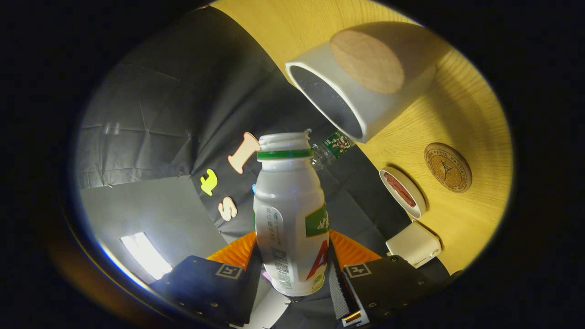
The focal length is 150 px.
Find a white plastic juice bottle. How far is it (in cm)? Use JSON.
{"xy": [290, 214], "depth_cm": 8.2}
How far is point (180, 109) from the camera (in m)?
0.58
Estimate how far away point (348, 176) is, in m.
0.70
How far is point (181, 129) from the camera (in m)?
0.70
